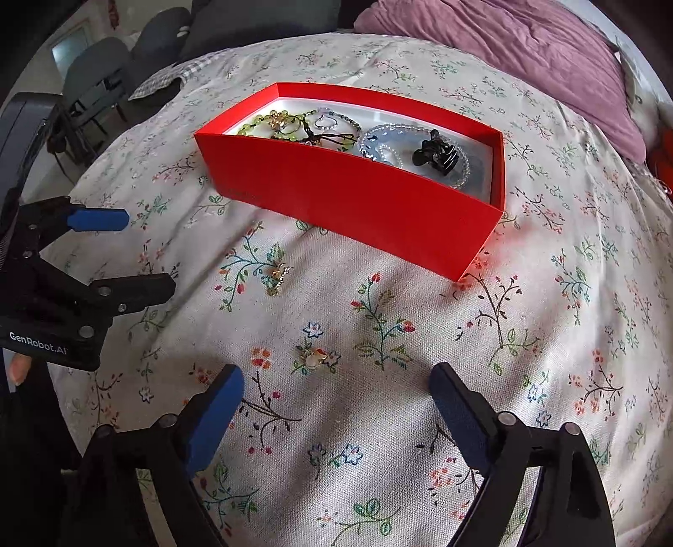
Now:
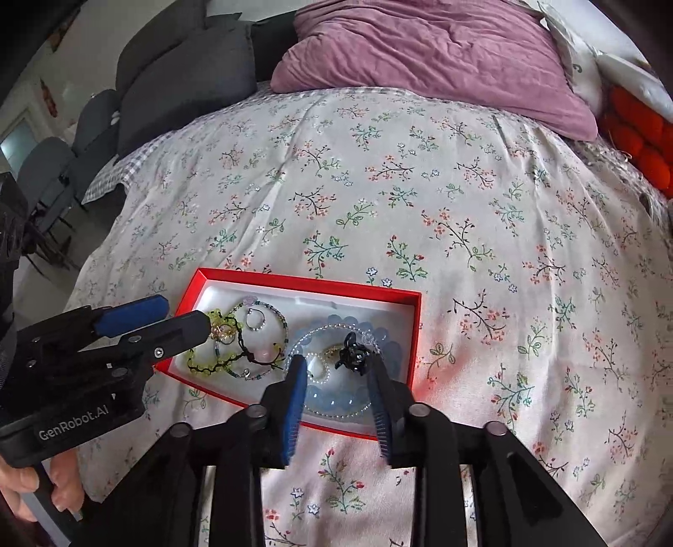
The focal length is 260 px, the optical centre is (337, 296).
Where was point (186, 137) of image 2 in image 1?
[261, 46]
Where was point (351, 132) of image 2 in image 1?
[430, 63]
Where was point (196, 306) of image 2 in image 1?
[258, 111]
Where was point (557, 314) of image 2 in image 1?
[604, 246]
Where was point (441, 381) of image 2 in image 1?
[508, 237]
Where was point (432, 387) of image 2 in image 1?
[500, 239]
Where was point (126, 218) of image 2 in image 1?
[180, 97]
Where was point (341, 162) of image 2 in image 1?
[418, 79]
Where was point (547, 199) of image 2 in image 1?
[595, 170]
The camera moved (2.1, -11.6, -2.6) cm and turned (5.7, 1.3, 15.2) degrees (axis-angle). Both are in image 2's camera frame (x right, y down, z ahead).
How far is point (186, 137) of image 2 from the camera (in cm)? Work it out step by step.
Same point in image 1: (261, 46)
Lens distortion: too large to triangulate
Depth by eye ≈ 46.7 cm
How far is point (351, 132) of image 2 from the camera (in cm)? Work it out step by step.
Same point in image 1: (430, 63)
Lens distortion: too large to triangulate
Depth by eye ≈ 32.1 cm
